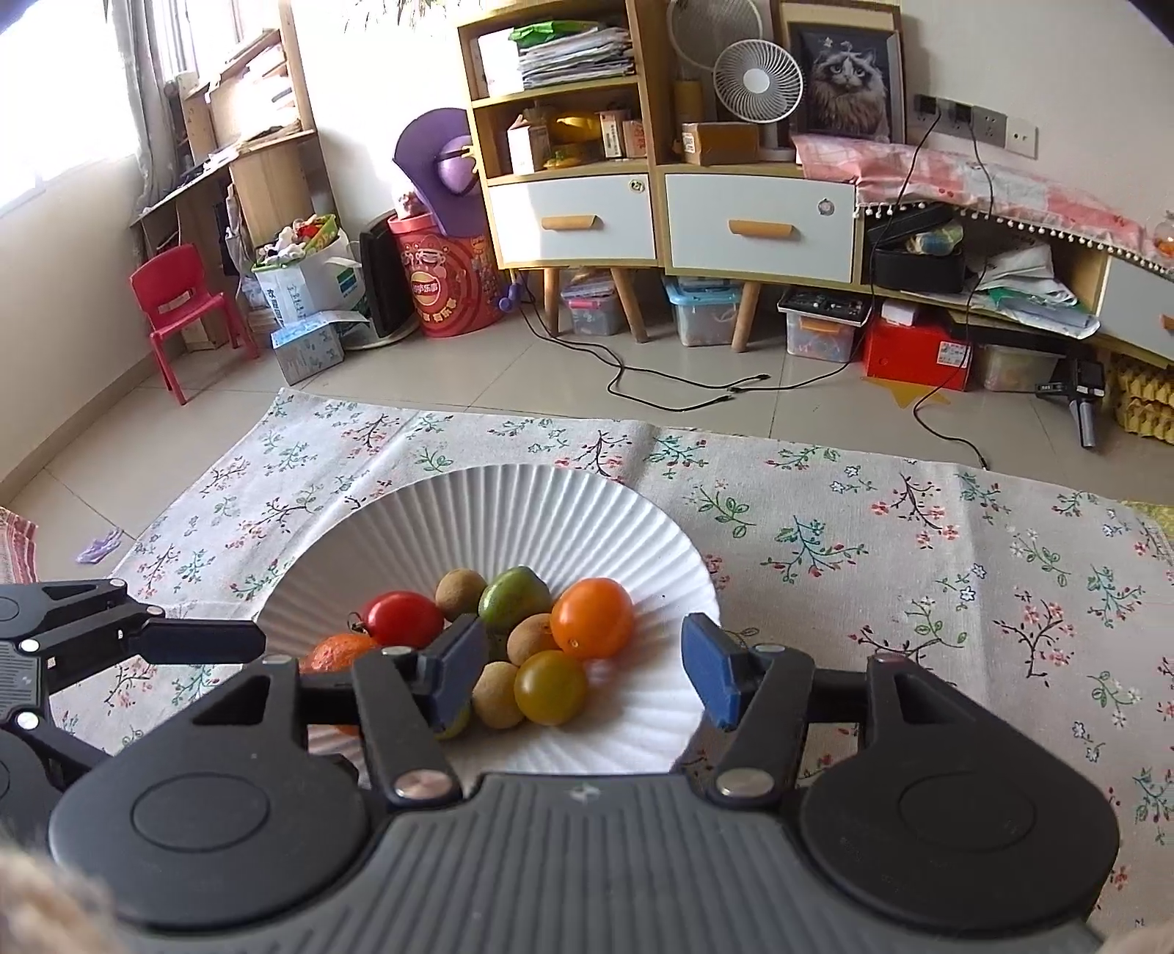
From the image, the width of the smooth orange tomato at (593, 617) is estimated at 0.03 m.
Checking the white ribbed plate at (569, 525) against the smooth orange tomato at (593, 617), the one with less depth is the smooth orange tomato.
